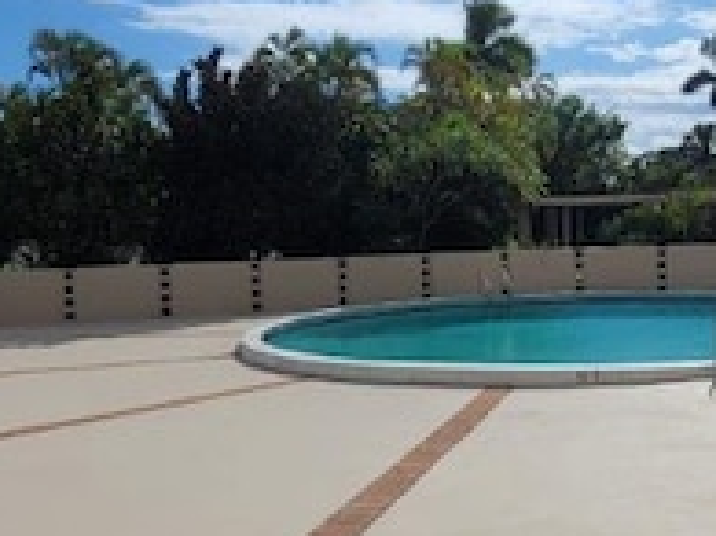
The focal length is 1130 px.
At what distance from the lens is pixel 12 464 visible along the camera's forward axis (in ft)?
27.0

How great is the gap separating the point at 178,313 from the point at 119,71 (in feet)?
21.6

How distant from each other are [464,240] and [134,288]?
7281 mm

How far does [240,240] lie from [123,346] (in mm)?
7673

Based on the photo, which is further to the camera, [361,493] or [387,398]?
[387,398]

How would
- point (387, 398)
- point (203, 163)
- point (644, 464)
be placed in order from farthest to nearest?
point (203, 163) → point (387, 398) → point (644, 464)

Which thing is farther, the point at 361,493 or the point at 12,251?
the point at 12,251

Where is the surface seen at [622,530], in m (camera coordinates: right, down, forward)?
(1.39, 1.37, 5.76)

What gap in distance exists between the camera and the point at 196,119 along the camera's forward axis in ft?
75.0

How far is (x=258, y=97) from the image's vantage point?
22.8m

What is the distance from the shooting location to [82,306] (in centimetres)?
1967

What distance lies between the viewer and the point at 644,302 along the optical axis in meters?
20.1

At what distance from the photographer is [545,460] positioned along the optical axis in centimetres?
744

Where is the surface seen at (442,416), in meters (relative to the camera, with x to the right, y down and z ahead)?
(0.71, 1.22, 9.23)

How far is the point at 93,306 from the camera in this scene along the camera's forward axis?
19685 millimetres

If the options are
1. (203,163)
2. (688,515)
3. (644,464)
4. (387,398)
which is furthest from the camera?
(203,163)

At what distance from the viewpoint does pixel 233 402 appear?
34.6ft

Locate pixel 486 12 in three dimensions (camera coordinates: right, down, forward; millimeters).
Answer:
(4279, -8329, 36733)

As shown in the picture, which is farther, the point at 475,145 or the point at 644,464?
the point at 475,145

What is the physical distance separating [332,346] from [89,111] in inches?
317

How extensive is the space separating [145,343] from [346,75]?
11835 mm

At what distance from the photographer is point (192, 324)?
59.7 feet

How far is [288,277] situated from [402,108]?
8.36m
